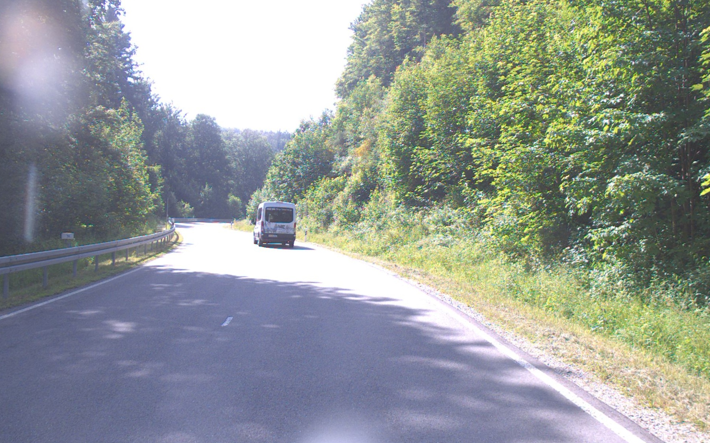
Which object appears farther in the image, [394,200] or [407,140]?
[394,200]

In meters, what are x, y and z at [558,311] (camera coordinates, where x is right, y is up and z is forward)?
(3.89, -1.64, 12.21)

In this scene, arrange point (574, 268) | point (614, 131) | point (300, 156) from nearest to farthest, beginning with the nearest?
point (614, 131)
point (574, 268)
point (300, 156)

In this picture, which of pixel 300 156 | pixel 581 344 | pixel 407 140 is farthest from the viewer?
pixel 300 156

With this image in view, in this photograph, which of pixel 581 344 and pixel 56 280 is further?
pixel 56 280

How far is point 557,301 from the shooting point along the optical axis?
1269 cm

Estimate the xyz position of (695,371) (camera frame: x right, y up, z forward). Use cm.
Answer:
(416, -175, 779)

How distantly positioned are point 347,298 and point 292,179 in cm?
6439

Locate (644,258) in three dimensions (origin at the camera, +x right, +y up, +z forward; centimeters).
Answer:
(545, -67, 1201)

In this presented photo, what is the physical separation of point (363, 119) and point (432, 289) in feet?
163

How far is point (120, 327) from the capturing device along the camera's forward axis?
30.4 feet

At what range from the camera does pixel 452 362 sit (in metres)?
7.12

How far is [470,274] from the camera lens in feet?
63.4

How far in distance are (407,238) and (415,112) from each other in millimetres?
9506

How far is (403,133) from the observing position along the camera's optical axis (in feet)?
123

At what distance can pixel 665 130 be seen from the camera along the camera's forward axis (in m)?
11.9

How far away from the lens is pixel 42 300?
40.5ft

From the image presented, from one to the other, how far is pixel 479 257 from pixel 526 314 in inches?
415

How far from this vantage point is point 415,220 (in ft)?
109

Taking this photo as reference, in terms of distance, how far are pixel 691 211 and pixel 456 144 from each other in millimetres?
19394

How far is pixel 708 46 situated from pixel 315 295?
8.14 metres

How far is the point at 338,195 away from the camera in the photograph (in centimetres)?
5530

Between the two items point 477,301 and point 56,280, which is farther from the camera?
point 56,280
